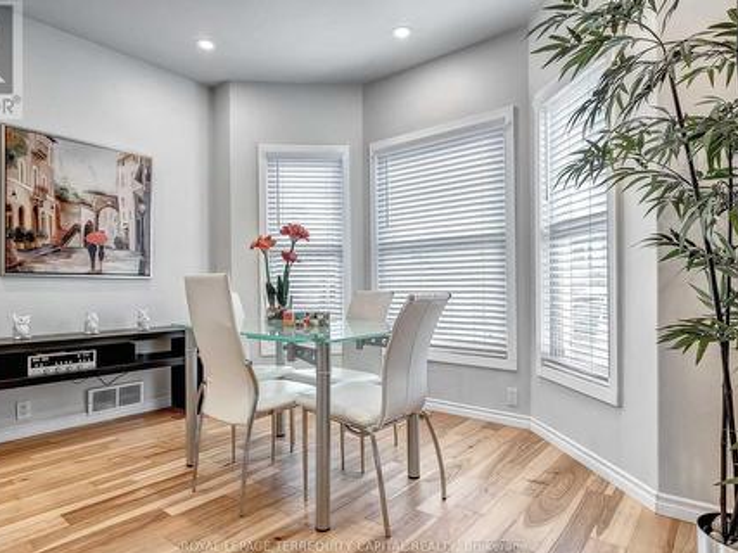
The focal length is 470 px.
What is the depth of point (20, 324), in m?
3.023
